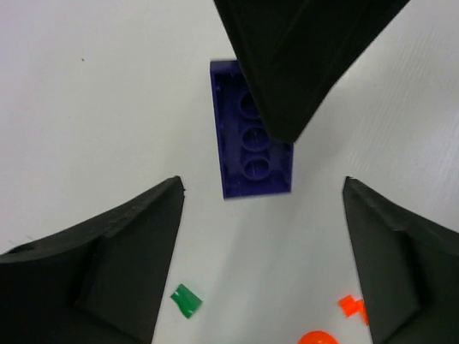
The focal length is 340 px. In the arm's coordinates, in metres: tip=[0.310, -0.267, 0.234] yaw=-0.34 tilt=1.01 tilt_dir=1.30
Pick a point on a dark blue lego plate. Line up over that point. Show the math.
Dark blue lego plate: pixel (255, 163)
Where the gripper would land: (262, 185)
Offset right in the picture ≈ -0.002 m
Offset up in the picture ≈ 0.010 m
Picture right, in the arm's axes = (cos(yaw), sin(yaw)) = (cos(-0.34), sin(-0.34)) = (0.943, -0.333)
Picture up, in the arm's axes = (-sin(yaw), cos(yaw)) = (0.333, 0.943)
Move = offset right × picture right + offset up × picture up = -0.002 × (0.943, -0.333) + 0.010 × (0.333, 0.943) = (0.001, 0.010) m
New position = tip + move = (0.310, -0.267) + (0.001, 0.010) = (0.311, -0.257) m
Distance to move = √(0.001² + 0.010²) = 0.010 m
Lined up before the move (within 0.02 m)? 0.010 < 0.02, so yes
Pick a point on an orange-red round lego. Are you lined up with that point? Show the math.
Orange-red round lego: pixel (317, 336)
Where the gripper would land: (262, 185)
Offset right in the picture ≈ 0.020 m
Offset up in the picture ≈ -0.158 m
Picture right, in the arm's axes = (cos(yaw), sin(yaw)) = (cos(-0.34), sin(-0.34)) = (0.943, -0.333)
Picture up, in the arm's axes = (-sin(yaw), cos(yaw)) = (0.333, 0.943)
Move = offset right × picture right + offset up × picture up = 0.020 × (0.943, -0.333) + (-0.158) × (0.333, 0.943) = (-0.034, -0.156) m
New position = tip + move = (0.310, -0.267) + (-0.034, -0.156) = (0.276, -0.423) m
Distance to move = √((-0.034)² + (-0.156)²) = 0.160 m
Lined up (within 0.02 m)? 0.160 ≥ 0.02, so no
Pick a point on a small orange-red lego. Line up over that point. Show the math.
Small orange-red lego: pixel (348, 305)
Where the gripper would land: (262, 185)
Offset right in the picture ≈ 0.054 m
Offset up in the picture ≈ -0.126 m
Picture right, in the arm's axes = (cos(yaw), sin(yaw)) = (cos(-0.34), sin(-0.34)) = (0.943, -0.333)
Picture up, in the arm's axes = (-sin(yaw), cos(yaw)) = (0.333, 0.943)
Move = offset right × picture right + offset up × picture up = 0.054 × (0.943, -0.333) + (-0.126) × (0.333, 0.943) = (0.009, -0.137) m
New position = tip + move = (0.310, -0.267) + (0.009, -0.137) = (0.319, -0.404) m
Distance to move = √(0.009² + (-0.137)²) = 0.137 m
Lined up before the move (within 0.02 m)? 0.137 ≥ 0.02, so no
